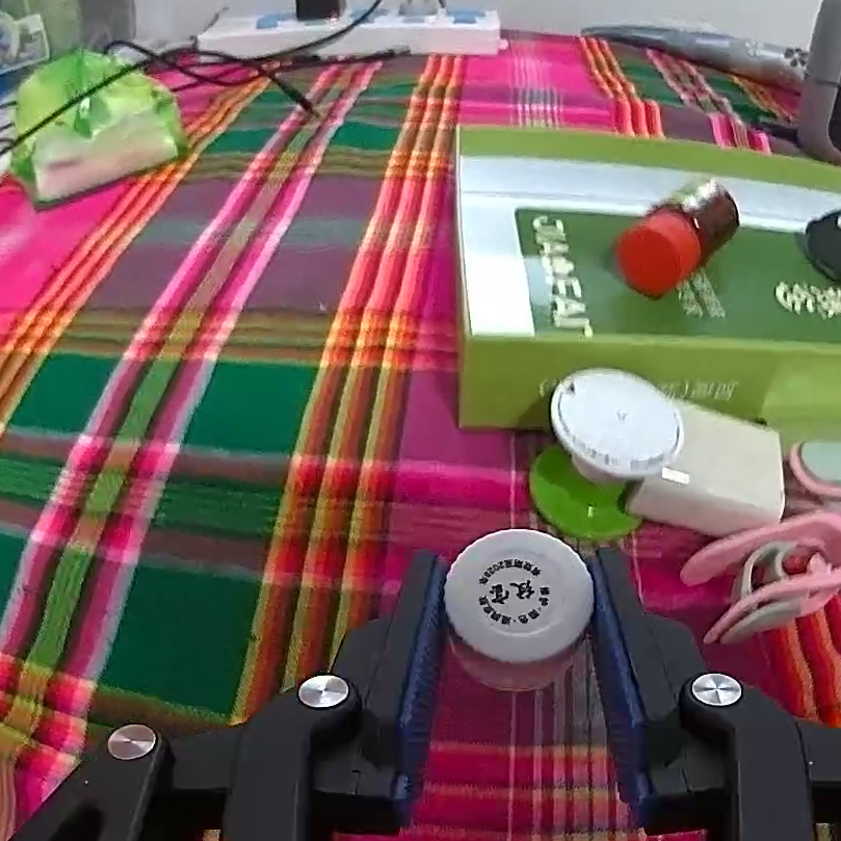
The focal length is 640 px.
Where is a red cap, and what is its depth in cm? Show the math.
Position in the image: (659, 252)
Edge pixels: (639, 221), (679, 282)
Apparent size = sqrt((679 - 639)**2 + (282 - 221)**2) = 73 px
Real size ~ 2.7 cm
Distance from the camera = focal length * real size / apparent size = 640 * 2.7 / 73 = 23.7 cm
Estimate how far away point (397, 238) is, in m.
0.255
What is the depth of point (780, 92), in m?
0.500
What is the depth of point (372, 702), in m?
0.075
